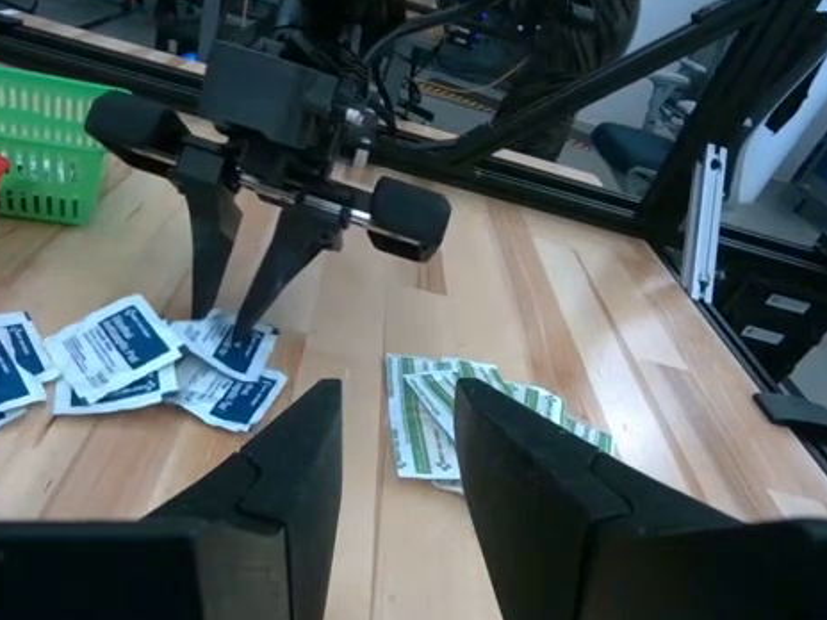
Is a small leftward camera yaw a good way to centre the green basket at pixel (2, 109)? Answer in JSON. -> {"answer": "yes"}
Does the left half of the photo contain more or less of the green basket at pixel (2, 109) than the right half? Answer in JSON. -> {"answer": "more"}
